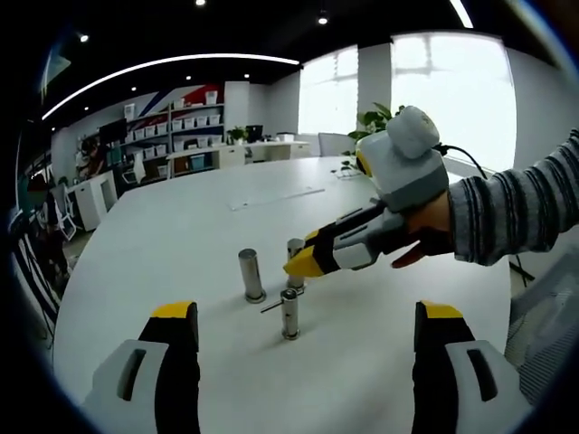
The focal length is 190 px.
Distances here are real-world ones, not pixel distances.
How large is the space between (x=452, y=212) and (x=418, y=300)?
13.6 centimetres

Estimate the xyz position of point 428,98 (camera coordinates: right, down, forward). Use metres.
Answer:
(1.676, -1.622, 1.712)

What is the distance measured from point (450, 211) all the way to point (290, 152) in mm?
3324

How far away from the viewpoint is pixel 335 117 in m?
3.364

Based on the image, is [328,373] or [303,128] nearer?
[328,373]

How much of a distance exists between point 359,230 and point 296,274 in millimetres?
77

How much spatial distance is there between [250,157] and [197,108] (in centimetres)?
220.3

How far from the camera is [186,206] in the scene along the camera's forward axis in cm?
46.2

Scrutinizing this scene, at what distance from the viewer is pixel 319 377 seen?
12.4cm

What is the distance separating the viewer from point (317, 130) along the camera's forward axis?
3.872 metres

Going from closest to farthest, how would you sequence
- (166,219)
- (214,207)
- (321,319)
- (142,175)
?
(321,319) → (166,219) → (214,207) → (142,175)

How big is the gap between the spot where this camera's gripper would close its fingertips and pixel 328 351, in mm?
76

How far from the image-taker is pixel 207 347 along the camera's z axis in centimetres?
14.0

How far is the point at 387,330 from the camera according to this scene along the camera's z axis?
0.541ft

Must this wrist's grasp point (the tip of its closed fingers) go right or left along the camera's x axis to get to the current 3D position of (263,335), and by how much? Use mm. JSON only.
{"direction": "left", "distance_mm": 41}

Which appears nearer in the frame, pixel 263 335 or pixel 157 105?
pixel 263 335

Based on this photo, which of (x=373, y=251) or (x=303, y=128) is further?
(x=303, y=128)

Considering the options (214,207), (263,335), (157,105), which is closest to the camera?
(263,335)

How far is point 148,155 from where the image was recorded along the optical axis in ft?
11.866

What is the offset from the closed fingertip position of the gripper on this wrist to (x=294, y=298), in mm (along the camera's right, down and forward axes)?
(-9, 1, 23)

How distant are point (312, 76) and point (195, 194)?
4.513 metres

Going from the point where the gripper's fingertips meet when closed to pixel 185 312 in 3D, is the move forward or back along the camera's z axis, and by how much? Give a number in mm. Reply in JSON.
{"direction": "back", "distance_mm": 37}

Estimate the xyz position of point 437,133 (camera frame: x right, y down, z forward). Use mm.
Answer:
(103, -66, 106)

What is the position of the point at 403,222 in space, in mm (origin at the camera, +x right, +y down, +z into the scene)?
(78, 1, 133)

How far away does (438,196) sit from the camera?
0.125 m

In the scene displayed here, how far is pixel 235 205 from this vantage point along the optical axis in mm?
466

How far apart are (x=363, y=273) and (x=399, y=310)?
78mm
